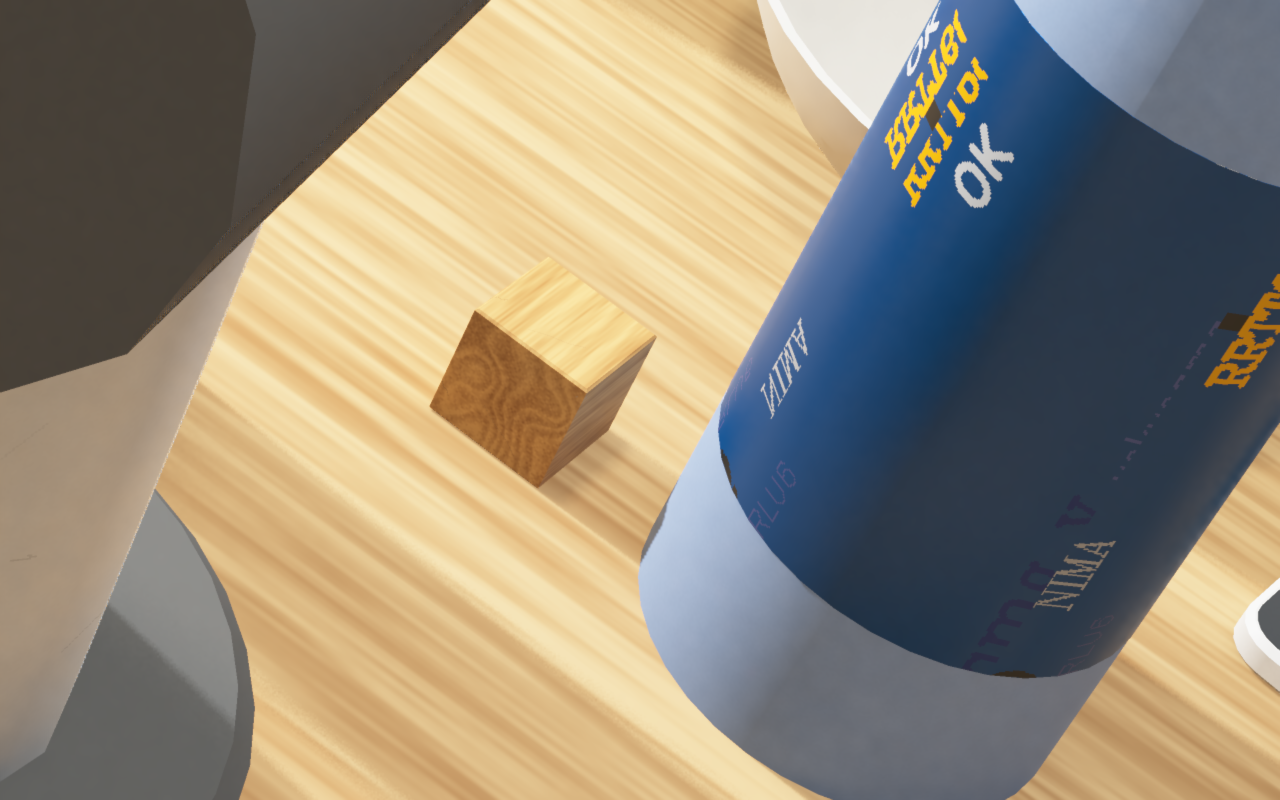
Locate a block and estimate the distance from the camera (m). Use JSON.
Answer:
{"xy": [542, 371], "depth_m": 0.636}

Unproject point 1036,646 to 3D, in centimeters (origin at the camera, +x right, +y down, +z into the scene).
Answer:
(7.0, 4.4, 59.4)

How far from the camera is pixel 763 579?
23.69 inches

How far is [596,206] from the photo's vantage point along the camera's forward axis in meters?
0.724

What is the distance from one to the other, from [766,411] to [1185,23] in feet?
0.394

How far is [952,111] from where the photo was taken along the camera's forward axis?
1.805 ft

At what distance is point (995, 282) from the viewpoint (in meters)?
0.549

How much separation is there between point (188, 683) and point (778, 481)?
0.393ft

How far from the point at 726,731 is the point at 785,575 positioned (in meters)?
0.038

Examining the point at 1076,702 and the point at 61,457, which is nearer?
the point at 61,457

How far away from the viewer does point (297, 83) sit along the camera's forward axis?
0.370 metres

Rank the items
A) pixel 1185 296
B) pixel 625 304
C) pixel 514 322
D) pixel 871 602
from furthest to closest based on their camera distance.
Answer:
pixel 625 304 → pixel 514 322 → pixel 871 602 → pixel 1185 296

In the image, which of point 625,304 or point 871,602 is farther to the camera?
point 625,304

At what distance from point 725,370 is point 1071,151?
17.8 cm

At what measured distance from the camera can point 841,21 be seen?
0.795 m

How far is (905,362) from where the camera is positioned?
56.6 centimetres

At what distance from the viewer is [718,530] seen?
611 mm

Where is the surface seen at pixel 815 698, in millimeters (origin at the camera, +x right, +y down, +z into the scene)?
(32, 54, 605)
